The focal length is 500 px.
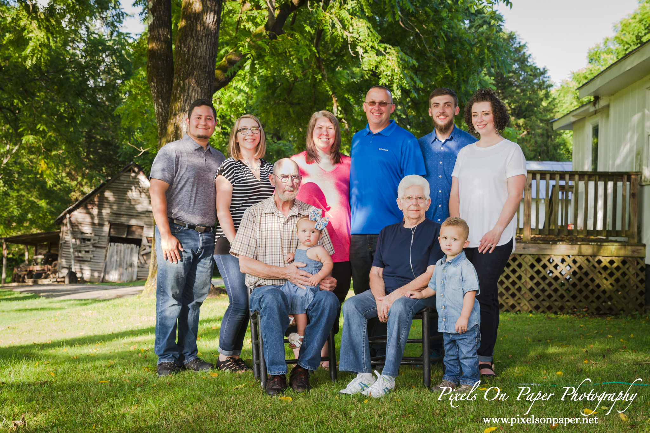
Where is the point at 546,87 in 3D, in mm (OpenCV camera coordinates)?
(15809, -9247, 35469)

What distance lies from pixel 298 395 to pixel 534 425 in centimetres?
154

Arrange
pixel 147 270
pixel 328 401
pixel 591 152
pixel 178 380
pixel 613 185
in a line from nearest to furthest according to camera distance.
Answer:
pixel 328 401 < pixel 178 380 < pixel 613 185 < pixel 591 152 < pixel 147 270

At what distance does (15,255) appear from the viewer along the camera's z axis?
35500 millimetres

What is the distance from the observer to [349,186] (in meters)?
4.37

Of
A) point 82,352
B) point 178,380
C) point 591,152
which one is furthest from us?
point 591,152

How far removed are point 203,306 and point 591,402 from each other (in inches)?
300

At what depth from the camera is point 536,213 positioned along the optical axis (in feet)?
28.1

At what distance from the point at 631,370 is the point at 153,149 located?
1310 centimetres

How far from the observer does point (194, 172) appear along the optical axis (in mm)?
4281

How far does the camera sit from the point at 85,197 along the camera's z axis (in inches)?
1002

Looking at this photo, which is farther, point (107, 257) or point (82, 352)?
point (107, 257)

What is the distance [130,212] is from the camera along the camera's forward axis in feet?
84.7

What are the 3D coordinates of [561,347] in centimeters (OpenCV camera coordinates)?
(271, 150, 570)

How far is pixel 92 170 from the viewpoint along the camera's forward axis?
29984 mm

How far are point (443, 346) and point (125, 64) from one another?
15872mm

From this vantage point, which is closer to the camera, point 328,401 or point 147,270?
point 328,401

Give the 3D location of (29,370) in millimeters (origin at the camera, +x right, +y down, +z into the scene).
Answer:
(-2609, 1354, 4379)

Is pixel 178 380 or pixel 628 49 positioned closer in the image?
pixel 178 380

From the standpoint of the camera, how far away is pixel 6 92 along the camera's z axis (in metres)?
14.7

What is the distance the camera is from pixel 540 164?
20859 millimetres

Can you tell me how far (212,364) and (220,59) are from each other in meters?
9.62

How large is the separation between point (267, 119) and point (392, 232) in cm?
1084
